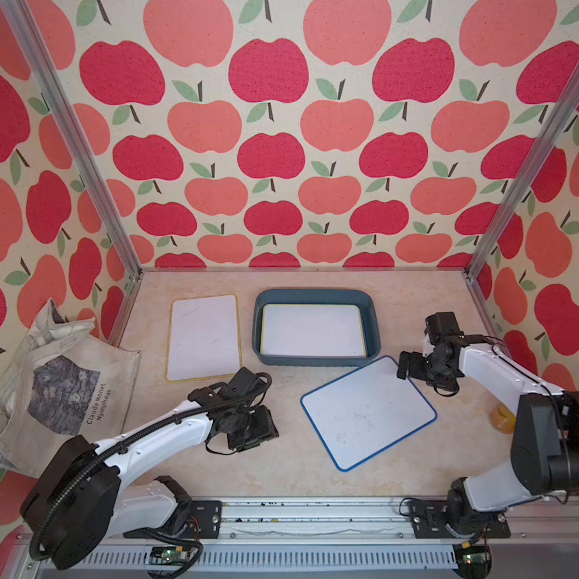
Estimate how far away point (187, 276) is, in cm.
121.7
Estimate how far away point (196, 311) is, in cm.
111.7
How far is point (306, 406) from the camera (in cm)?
91.7
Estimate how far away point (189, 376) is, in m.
0.960
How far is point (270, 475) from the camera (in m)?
0.824
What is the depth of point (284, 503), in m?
0.787
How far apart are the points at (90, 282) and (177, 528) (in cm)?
70.2
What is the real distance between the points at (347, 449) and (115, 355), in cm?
66.3
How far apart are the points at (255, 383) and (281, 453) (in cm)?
26.5
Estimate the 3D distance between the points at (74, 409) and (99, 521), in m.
0.502
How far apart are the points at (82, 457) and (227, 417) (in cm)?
23.2
